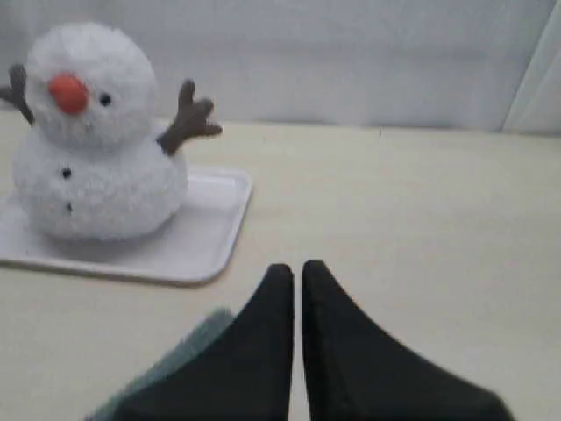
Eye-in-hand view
- true distance the snowman at 92,141 to pixel 74,151 (mm): 20
- pixel 223,253 to pixel 134,351 dist (mm): 126
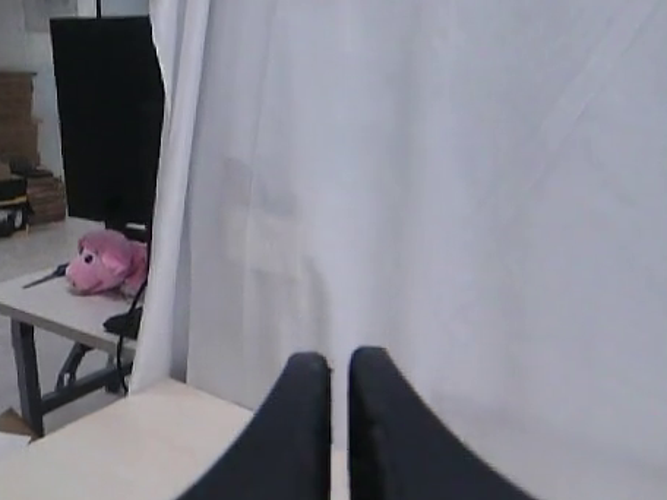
- true distance the white curtain at 502,176 to pixel 8,183 (mm): 4072
- pixel 433,370 to pixel 503,163 dist (mm): 265
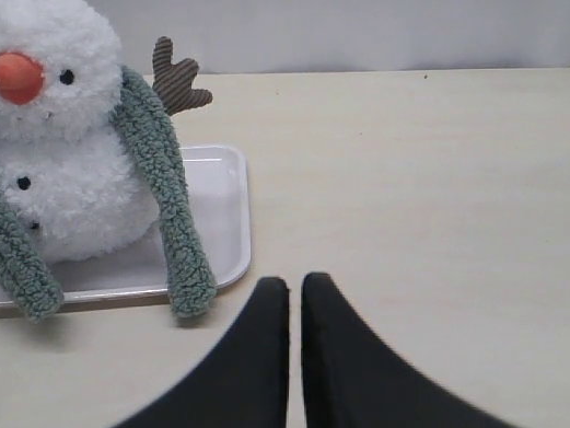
- true distance pixel 212,10 to the green scarf at 171,211 (mm): 383
- pixel 280,54 to the plush snowman at 39,134 dist (mm): 409
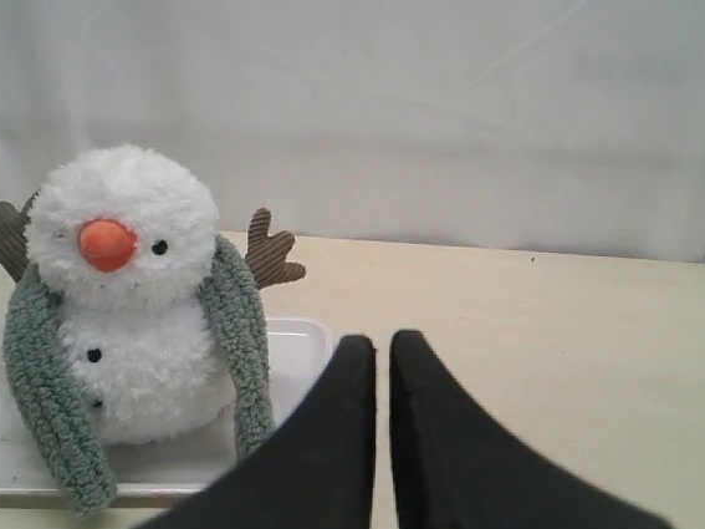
- true distance pixel 132,153 to the snowman at 129,321 (mm): 99
- the scarf at 42,383 to pixel 504,245 dist (mm): 529
